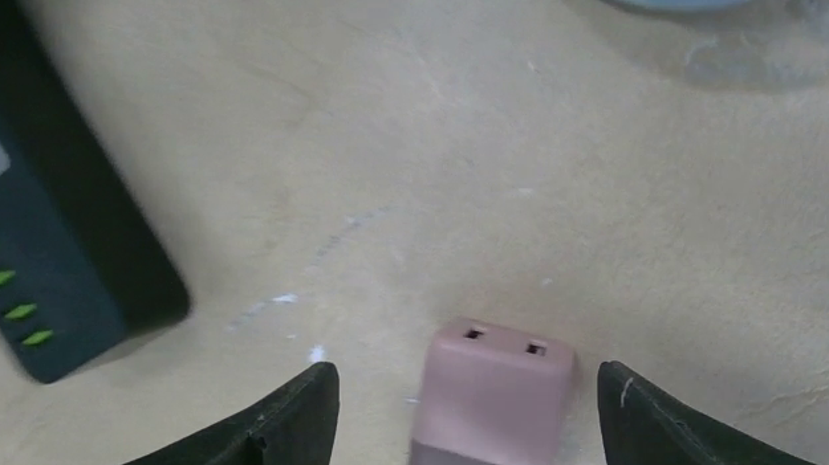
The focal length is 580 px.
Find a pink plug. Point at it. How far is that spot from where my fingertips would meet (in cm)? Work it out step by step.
Where the fingertips would meet: pixel (467, 373), depth ≈ 15.0 cm
Pink plug: pixel (499, 371), depth ≈ 15.9 cm
Forward = object depth - fingertip depth = 15.9 - 15.0 = 0.9 cm
Right of the fingertips ≈ 0.9 cm
Down from the fingertips ≈ 0.0 cm
Distance = √(forward² + right² + down²) = √(0.9² + 0.9² + 0.0²) = 1.3 cm
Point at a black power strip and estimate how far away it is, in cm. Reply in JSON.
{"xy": [11, 182], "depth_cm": 16.9}
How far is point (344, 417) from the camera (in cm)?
20.0
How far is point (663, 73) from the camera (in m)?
0.153
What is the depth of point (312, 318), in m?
0.193
